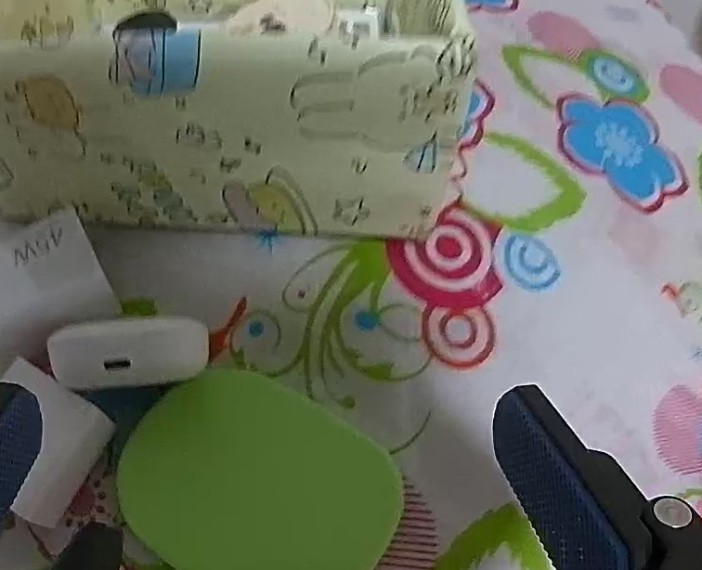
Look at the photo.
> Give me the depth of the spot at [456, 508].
18.5 cm
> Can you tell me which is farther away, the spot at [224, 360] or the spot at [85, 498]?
the spot at [224, 360]
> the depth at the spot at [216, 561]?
16.4 cm
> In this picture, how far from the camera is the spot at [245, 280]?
22.5 cm
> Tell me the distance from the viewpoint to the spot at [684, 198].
26.8 cm
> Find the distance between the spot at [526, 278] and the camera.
23.5 cm
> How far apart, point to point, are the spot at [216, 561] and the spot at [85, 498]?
5.2 cm
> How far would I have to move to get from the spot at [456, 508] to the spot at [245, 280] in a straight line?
11.9 cm
